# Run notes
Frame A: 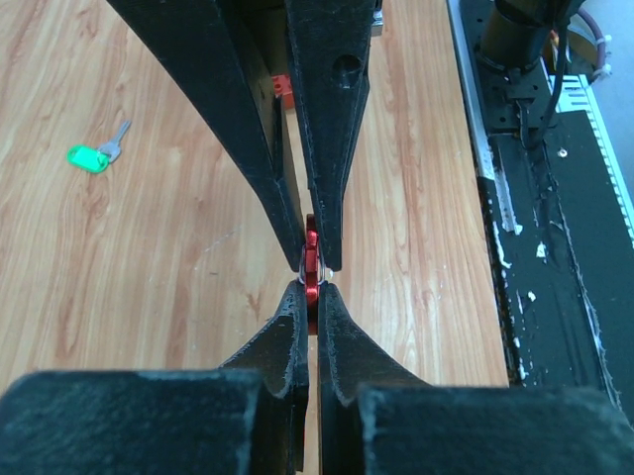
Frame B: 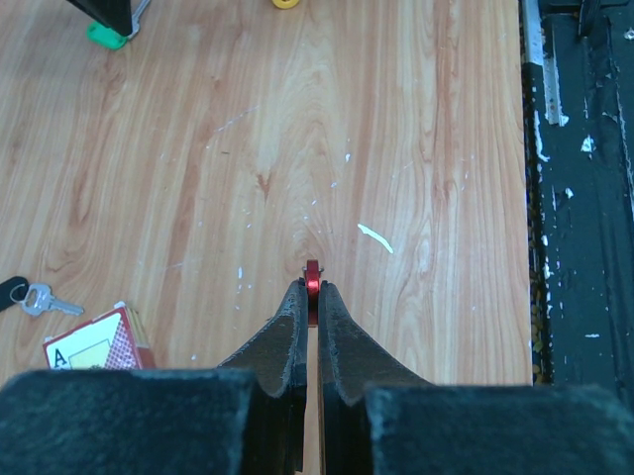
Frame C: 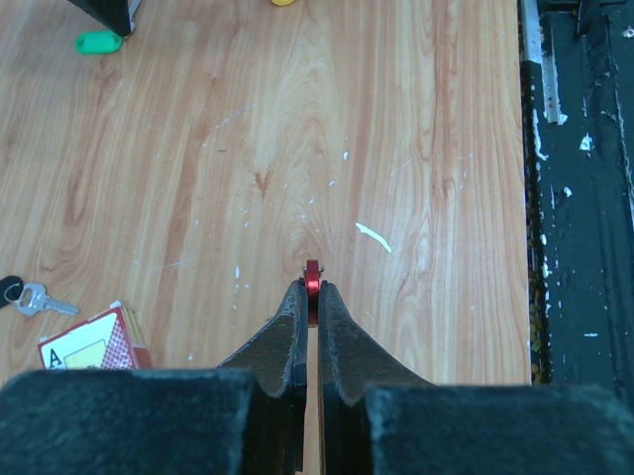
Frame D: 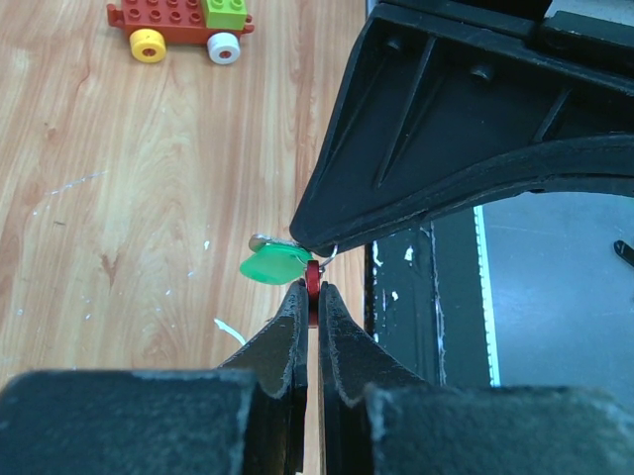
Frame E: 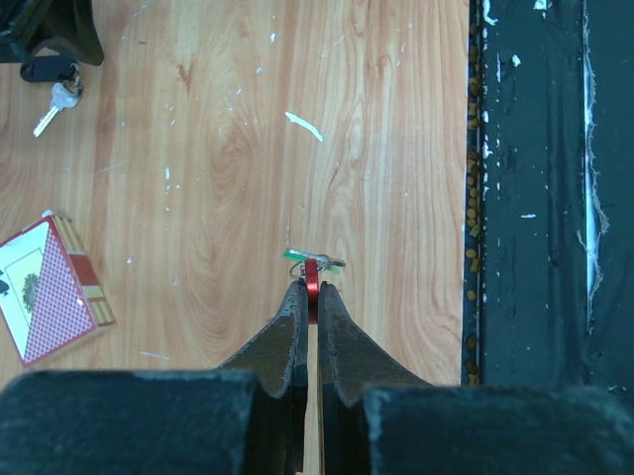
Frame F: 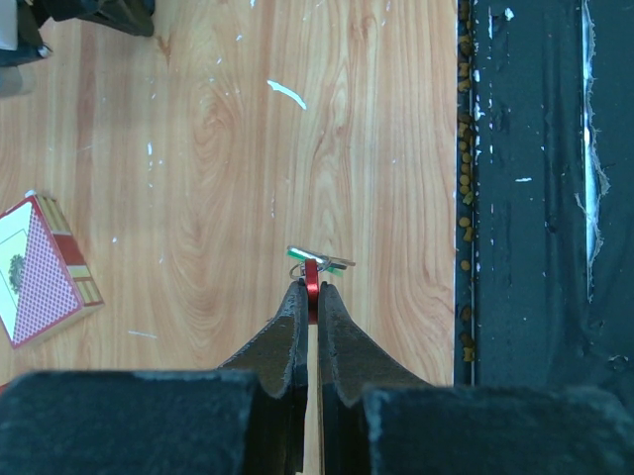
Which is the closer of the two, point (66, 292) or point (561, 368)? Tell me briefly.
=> Point (561, 368) is closer to the camera.
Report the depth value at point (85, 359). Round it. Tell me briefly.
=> Estimated at 0.31 metres.
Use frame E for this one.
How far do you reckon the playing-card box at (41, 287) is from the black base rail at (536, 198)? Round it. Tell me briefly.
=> It comes to 0.34 metres.
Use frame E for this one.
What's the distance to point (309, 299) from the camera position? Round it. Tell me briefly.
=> Depth: 0.13 metres.
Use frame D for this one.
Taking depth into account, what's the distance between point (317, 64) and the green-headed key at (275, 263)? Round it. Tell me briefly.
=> Roughly 0.33 metres in a straight line.
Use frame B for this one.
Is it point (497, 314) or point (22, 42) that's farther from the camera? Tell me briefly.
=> Point (22, 42) sits farther back.
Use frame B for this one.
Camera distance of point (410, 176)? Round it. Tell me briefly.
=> Estimated at 0.34 metres.
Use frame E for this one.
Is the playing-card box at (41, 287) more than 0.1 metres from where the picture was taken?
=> Yes.
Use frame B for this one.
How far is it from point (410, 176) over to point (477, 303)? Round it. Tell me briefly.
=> Close to 0.11 metres.
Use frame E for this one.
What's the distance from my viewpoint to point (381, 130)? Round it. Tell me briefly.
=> Point (381, 130) sits about 0.29 metres away.
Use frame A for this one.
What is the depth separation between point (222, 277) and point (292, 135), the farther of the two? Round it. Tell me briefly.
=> My estimate is 0.06 metres.
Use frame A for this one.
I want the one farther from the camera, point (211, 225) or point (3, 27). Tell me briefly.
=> Point (3, 27) is further.
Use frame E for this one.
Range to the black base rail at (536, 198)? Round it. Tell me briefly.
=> I'd say 0.27 metres.
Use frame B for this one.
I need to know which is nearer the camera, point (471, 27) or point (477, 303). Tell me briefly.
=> Point (477, 303) is in front.
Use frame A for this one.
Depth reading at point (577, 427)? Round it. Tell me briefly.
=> Looks like 0.03 metres.
